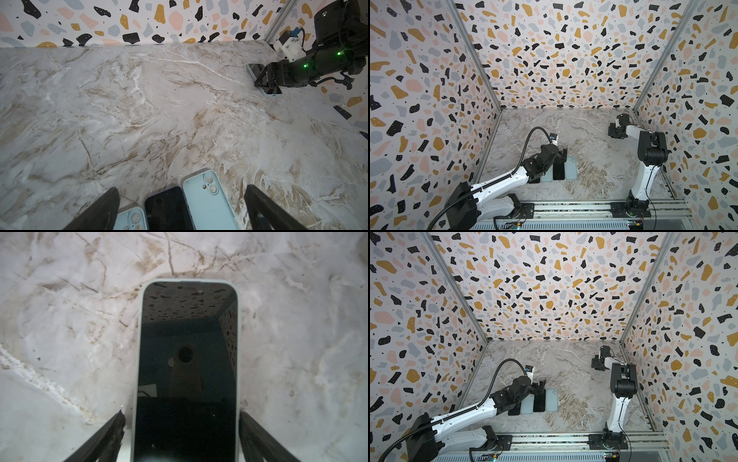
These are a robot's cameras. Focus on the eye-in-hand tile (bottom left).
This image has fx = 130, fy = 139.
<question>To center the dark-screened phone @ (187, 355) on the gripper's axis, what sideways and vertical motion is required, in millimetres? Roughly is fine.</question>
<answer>5 mm to the right; 39 mm up</answer>
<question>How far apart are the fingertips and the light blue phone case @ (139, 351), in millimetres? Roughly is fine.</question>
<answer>55 mm</answer>
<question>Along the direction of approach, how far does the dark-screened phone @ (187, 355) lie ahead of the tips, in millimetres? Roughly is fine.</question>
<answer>20 mm</answer>
